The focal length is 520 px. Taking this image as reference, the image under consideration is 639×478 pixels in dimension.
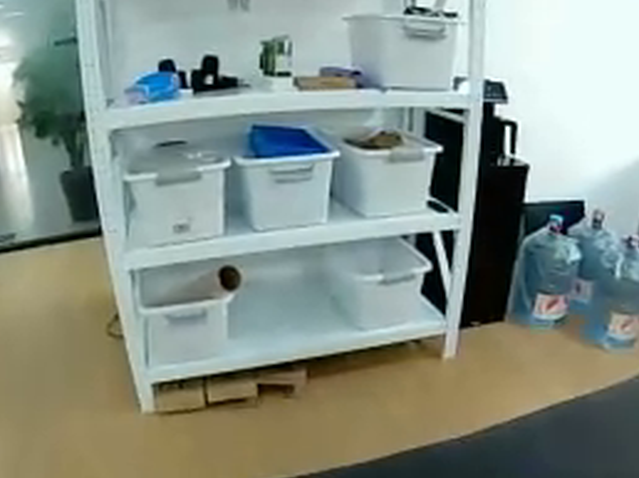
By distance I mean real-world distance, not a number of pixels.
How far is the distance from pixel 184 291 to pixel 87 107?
25.54 inches

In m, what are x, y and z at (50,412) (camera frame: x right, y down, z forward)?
(-0.913, 0.564, 1.527)

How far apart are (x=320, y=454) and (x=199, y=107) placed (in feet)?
3.377

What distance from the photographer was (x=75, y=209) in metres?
2.798

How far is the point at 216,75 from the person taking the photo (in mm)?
1526

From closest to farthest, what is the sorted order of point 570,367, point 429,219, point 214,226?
1. point 214,226
2. point 429,219
3. point 570,367

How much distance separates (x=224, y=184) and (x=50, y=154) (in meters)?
1.749

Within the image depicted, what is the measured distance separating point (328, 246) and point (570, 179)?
126.0cm

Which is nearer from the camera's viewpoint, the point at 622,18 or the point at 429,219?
the point at 429,219

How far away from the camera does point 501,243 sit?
1941 mm

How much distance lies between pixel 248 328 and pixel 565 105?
65.93 inches

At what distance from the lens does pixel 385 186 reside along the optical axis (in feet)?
5.200

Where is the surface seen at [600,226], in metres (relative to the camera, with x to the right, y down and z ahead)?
(1.207, -0.089, 2.020)

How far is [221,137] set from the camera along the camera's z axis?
1734 millimetres

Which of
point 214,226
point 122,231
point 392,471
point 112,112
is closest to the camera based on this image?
point 392,471

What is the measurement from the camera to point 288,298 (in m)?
1.929

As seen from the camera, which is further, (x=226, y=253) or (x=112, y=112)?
(x=226, y=253)

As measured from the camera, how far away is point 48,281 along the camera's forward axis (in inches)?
94.40

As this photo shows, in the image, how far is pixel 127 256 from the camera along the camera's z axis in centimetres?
138.4

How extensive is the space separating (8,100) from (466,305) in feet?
8.329

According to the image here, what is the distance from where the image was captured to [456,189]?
176.3cm

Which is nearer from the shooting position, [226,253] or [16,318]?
[226,253]

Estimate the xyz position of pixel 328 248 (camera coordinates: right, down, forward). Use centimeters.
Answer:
(3.1, 3.5, 187.5)
